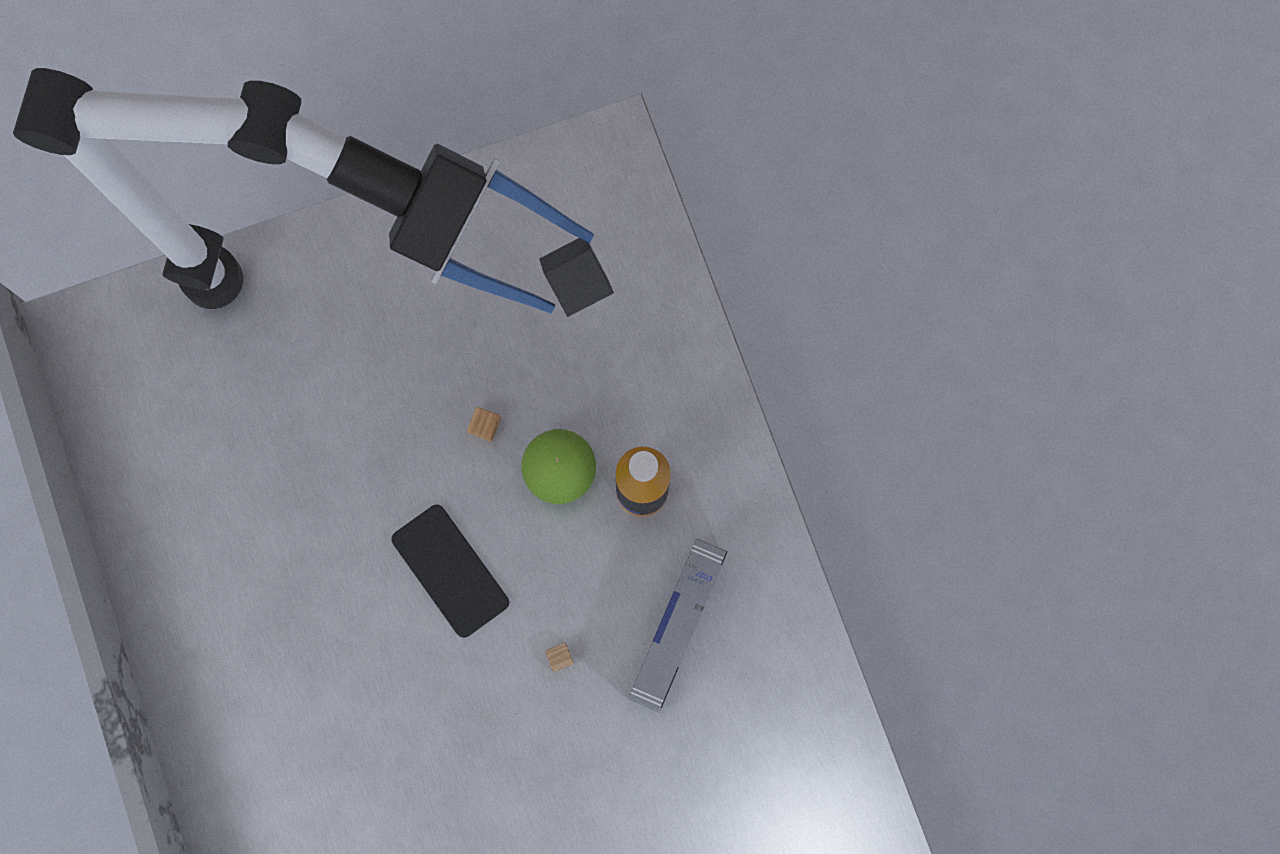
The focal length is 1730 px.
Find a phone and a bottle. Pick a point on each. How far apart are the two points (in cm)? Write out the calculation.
Phone: pixel (450, 571), depth ≈ 194.2 cm
Bottle: pixel (642, 481), depth ≈ 181.7 cm
Offset across the image ≈ 23.9 cm
Depth offset = 194.2 − 181.7 = 12.5 cm
Total distance = √(offset across the image² + depth offset²) = √(23.9² + 12.5²) = 27.0 cm
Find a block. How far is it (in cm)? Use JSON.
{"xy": [559, 657], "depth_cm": 190.8}
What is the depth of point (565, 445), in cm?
190.4
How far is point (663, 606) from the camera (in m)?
1.944
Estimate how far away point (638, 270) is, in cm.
201.9
